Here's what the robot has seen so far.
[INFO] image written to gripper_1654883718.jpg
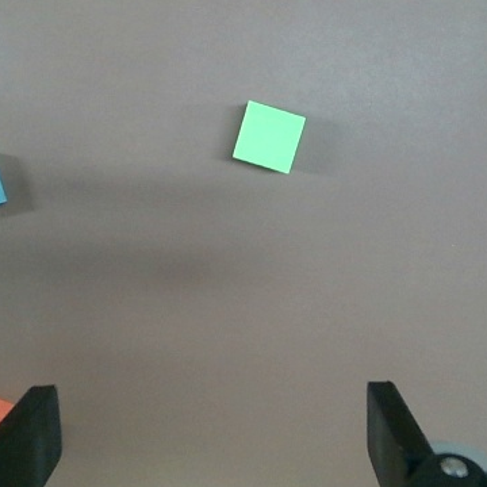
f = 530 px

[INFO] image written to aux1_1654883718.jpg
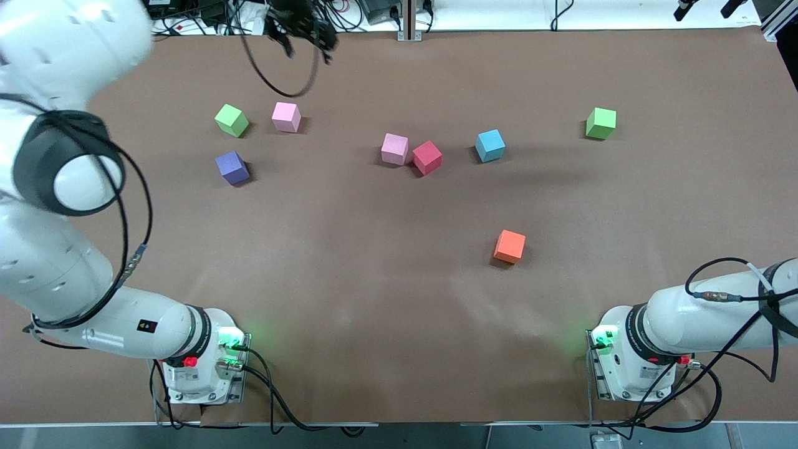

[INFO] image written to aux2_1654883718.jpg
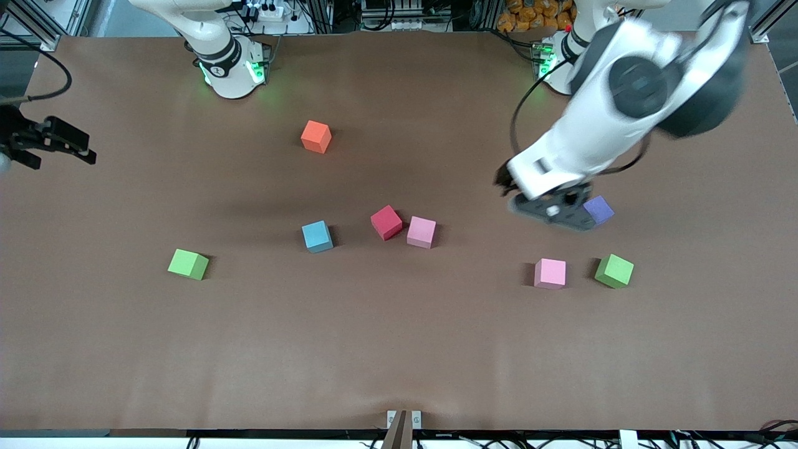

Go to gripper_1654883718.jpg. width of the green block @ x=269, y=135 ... 2.4 inches.
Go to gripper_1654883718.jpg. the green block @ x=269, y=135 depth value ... 21.0 inches.
